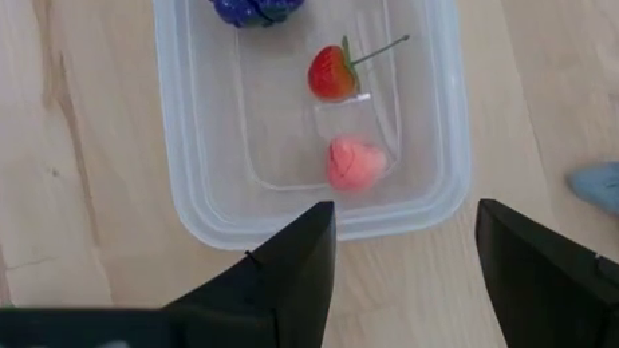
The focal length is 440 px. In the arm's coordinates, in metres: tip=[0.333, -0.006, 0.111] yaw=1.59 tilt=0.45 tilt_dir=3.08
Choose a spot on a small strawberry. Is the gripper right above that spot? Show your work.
Small strawberry: at (332, 76)
Spot straight below the gripper: (376, 198)
Gap right in the image ≈ -0.022 m
Gap up in the image ≈ 0.059 m
Image right, in the arm's axes = (cos(yaw), sin(yaw)) = (cos(1.59), sin(1.59)) = (-0.019, 1.000)
Image up, in the arm's axes = (-sin(yaw), cos(yaw)) = (-1.000, -0.019)
Move = gap right × image right + gap up × image up = -0.022 × (-0.019, 1.000) + 0.059 × (-1.000, -0.019) = (-0.059, -0.023) m
New position = tip + move = (0.333, -0.006) + (-0.059, -0.023) = (0.274, -0.029) m
Length of the move = √((-0.059)² + (-0.023)²) = 0.063 m
Lined up (within 0.02 m)? 0.063 ≥ 0.02, so no
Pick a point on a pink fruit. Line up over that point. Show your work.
Pink fruit: at (357, 157)
Spot straight below the gripper: (376, 198)
Gap right in the image ≈ -0.011 m
Gap up in the image ≈ 0.020 m
Image right, in the arm's axes = (cos(yaw), sin(yaw)) = (cos(1.59), sin(1.59)) = (-0.019, 1.000)
Image up, in the arm's axes = (-sin(yaw), cos(yaw)) = (-1.000, -0.019)
Move = gap right × image right + gap up × image up = -0.011 × (-0.019, 1.000) + 0.020 × (-1.000, -0.019) = (-0.020, -0.011) m
New position = tip + move = (0.333, -0.006) + (-0.020, -0.011) = (0.313, -0.017) m
Length of the move = √((-0.020)² + (-0.011)²) = 0.023 m
Lined up to begin with (within 0.02 m)? 0.023 ≥ 0.02, so no
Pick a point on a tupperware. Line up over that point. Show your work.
Tupperware: at (249, 127)
Spot straight below the gripper: (376, 198)
Gap right in the image ≈ -0.065 m
Gap up in the image ≈ 0.036 m
Image right, in the arm's axes = (cos(yaw), sin(yaw)) = (cos(1.59), sin(1.59)) = (-0.019, 1.000)
Image up, in the arm's axes = (-sin(yaw), cos(yaw)) = (-1.000, -0.019)
Move = gap right × image right + gap up × image up = -0.065 × (-0.019, 1.000) + 0.036 × (-1.000, -0.019) = (-0.035, -0.066) m
New position = tip + move = (0.333, -0.006) + (-0.035, -0.066) = (0.298, -0.072) m
Length of the move = √((-0.035)² + (-0.066)²) = 0.075 m
Lined up to begin with (within 0.02 m)? 0.075 ≥ 0.02, so no
